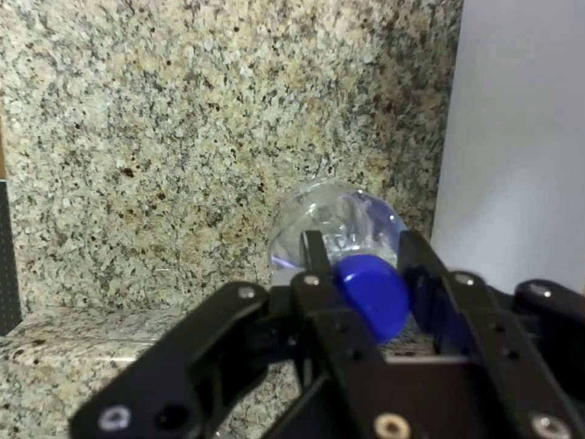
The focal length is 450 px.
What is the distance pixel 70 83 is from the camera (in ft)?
1.449

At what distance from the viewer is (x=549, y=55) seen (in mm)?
278

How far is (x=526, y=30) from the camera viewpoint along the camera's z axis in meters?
0.311

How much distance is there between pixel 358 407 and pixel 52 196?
0.481m

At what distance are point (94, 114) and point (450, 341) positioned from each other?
434 mm

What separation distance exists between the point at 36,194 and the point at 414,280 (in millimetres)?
448

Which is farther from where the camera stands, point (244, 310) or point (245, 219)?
point (245, 219)

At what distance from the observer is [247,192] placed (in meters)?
0.475

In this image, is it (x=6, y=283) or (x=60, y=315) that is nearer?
(x=60, y=315)

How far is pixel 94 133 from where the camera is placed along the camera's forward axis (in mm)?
454

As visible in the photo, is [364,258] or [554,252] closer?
[364,258]

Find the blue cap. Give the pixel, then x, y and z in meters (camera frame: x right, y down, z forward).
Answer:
(378, 299), at (0.029, 0.027, 0.150)

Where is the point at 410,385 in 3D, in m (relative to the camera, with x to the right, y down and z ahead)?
(0.023, 0.033, 0.089)

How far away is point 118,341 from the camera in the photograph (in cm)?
41.4

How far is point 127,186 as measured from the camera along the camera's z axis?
469mm

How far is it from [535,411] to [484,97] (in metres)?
0.348

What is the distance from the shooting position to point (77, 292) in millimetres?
498

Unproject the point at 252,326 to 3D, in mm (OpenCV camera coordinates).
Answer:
(-10, 27, 114)
